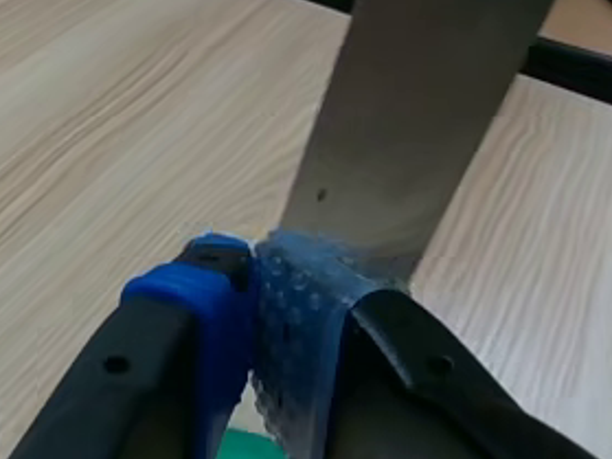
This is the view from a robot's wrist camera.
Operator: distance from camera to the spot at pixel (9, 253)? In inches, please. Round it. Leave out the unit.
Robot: 14
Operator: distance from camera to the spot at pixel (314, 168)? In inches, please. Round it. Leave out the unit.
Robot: 6
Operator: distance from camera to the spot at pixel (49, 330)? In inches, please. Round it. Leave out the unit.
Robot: 13
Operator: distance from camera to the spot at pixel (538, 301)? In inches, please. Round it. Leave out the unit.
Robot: 16
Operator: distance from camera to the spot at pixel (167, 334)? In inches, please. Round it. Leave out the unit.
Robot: 4
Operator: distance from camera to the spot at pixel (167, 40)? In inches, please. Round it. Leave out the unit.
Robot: 21
